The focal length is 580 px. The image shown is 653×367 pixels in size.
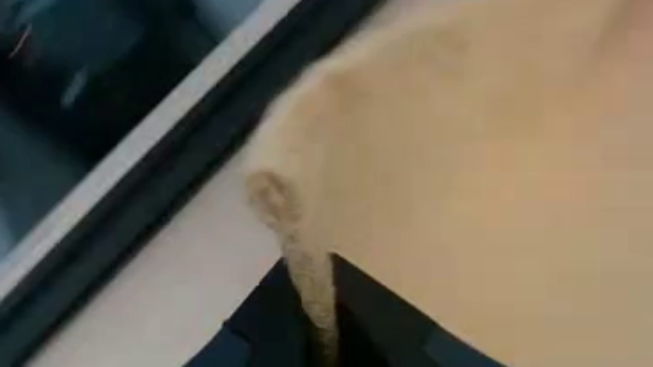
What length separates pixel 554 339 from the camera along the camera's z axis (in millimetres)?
205

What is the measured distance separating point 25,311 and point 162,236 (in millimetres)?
65

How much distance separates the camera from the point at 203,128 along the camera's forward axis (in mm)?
244

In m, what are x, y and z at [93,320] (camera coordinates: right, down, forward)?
(-0.097, 0.056, 0.228)

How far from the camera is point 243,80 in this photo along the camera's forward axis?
0.818 feet

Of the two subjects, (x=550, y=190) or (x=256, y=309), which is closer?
(x=256, y=309)

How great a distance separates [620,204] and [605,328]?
4.4 cm

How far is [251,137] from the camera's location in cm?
24.3

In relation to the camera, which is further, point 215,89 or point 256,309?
point 215,89

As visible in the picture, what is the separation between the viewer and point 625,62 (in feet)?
0.763

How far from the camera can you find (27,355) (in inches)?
8.89

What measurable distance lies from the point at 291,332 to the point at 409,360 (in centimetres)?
1.5

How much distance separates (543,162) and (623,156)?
0.092 feet

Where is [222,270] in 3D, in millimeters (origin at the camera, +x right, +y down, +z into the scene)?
(-42, 35, 229)

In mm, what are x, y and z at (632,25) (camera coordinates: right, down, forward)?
(118, -62, 237)

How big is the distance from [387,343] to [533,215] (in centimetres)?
16.0

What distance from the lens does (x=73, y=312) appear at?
0.229 meters

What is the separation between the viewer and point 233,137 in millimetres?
241

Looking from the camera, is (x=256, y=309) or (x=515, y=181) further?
(x=515, y=181)

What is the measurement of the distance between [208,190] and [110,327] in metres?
0.069

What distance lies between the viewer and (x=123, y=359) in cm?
22.2
